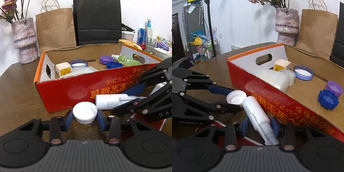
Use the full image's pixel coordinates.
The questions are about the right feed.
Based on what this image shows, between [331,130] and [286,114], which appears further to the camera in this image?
[286,114]

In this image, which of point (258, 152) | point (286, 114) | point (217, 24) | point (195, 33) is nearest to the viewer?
point (258, 152)

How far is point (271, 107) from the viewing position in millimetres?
159

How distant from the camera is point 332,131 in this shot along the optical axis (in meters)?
0.080

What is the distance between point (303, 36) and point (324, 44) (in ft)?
0.435

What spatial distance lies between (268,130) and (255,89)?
0.075 meters

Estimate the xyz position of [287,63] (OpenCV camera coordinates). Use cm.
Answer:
(8.5, -6.5, 27.2)

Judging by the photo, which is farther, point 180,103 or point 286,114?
point 286,114

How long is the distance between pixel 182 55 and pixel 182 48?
26.1 centimetres

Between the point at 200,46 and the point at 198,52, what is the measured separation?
0.778 ft

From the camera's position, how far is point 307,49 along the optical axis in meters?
0.429

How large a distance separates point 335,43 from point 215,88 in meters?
0.445

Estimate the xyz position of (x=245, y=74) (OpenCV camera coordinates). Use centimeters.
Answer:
(-2.2, -2.1, 17.2)

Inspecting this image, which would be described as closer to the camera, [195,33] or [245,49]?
[245,49]

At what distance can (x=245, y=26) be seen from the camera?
85.2 cm

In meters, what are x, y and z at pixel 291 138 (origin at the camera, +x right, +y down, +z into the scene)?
(0.026, 0.039, 0.063)

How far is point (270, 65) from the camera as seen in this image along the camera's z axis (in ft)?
0.999

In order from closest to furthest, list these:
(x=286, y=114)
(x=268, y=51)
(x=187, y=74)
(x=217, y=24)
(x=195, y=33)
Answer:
(x=286, y=114)
(x=187, y=74)
(x=268, y=51)
(x=217, y=24)
(x=195, y=33)

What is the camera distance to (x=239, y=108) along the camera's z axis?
17.6cm

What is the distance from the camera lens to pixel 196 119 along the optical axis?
10.0 cm

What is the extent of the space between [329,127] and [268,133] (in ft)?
0.250

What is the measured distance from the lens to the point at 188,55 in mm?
2449

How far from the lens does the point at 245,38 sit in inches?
36.76
